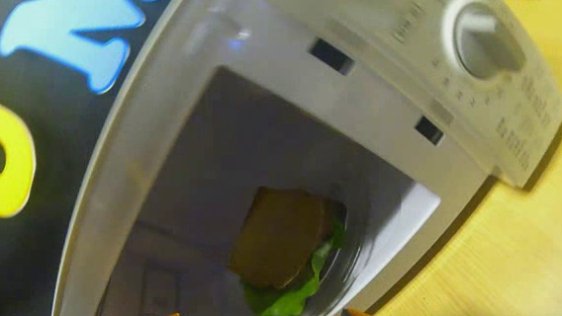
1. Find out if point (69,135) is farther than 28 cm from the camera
Yes
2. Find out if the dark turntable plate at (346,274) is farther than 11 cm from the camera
Yes
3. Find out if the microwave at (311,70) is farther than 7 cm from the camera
Yes
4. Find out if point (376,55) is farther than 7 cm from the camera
Yes
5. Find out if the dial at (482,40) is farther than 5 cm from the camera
Yes
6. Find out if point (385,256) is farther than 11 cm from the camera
Yes
